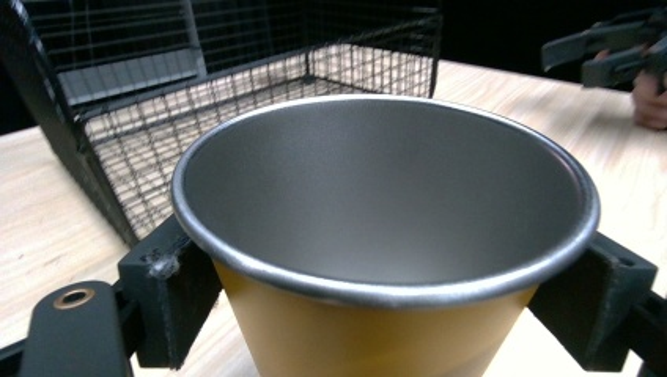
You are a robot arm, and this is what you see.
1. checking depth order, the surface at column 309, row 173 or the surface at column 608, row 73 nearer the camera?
The surface at column 309, row 173 is in front.
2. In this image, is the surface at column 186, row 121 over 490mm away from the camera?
No
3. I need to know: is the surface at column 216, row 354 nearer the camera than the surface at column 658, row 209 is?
Yes
